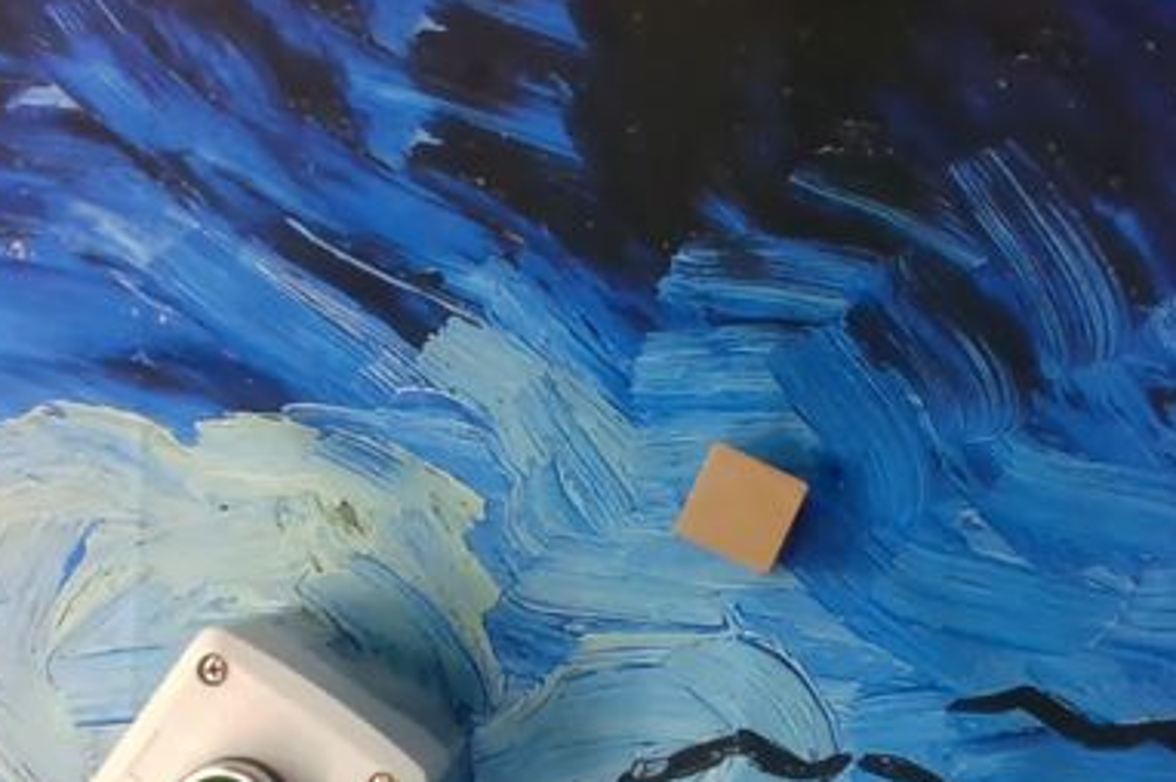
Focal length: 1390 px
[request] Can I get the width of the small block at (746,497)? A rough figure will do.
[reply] Approx. 30mm.
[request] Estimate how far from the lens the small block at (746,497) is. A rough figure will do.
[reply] Approx. 398mm.
